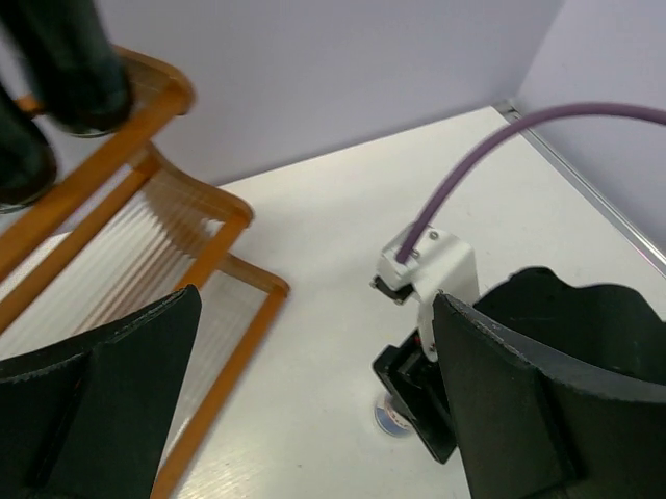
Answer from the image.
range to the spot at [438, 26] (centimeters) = 59.8
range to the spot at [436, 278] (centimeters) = 23.6
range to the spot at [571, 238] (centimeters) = 64.0
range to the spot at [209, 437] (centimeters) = 45.3
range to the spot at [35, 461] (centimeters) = 6.9
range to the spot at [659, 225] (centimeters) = 67.1
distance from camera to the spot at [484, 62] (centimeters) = 70.5
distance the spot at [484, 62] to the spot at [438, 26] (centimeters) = 15.3
